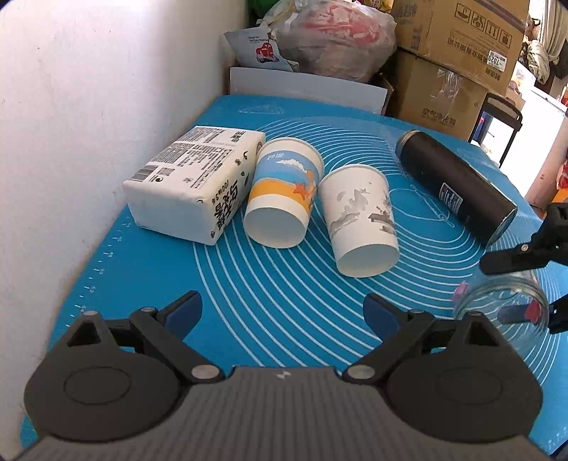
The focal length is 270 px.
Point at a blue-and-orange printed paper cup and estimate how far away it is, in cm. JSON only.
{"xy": [284, 197], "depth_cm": 20.2}
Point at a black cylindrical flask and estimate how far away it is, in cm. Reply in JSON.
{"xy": [457, 184], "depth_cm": 27.1}
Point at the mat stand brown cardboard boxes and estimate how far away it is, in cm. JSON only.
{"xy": [443, 71], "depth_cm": 49.1}
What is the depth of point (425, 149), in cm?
31.1
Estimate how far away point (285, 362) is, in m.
0.160
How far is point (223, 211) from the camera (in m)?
0.212
